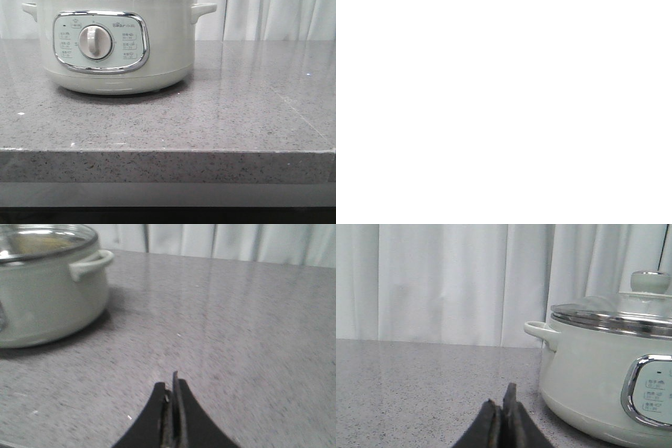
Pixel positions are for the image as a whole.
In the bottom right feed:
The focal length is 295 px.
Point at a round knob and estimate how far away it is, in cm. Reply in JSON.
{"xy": [649, 282], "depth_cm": 36.1}
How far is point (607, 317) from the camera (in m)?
0.30
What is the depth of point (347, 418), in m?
0.36
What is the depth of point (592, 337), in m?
0.31
